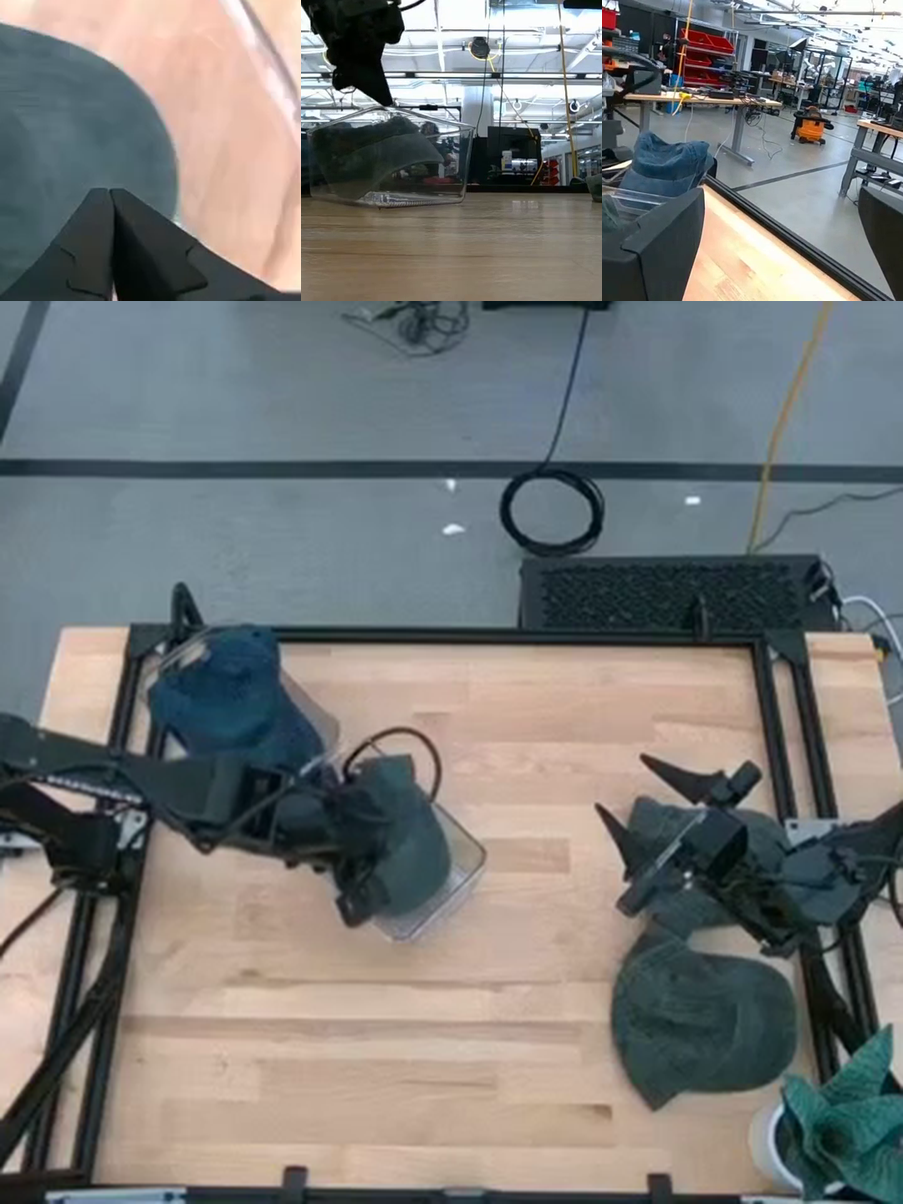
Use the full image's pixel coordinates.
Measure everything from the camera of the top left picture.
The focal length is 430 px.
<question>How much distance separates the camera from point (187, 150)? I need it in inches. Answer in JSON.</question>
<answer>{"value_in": 10.4}</answer>
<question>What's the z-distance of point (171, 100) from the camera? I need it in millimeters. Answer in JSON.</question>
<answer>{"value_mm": 267}</answer>
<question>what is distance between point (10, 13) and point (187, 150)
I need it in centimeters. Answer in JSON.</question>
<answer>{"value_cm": 13.6}</answer>
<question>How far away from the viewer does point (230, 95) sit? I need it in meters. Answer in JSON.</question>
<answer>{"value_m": 0.280}</answer>
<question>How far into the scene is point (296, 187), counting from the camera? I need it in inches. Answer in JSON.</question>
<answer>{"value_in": 11.0}</answer>
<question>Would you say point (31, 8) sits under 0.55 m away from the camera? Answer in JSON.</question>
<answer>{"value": true}</answer>
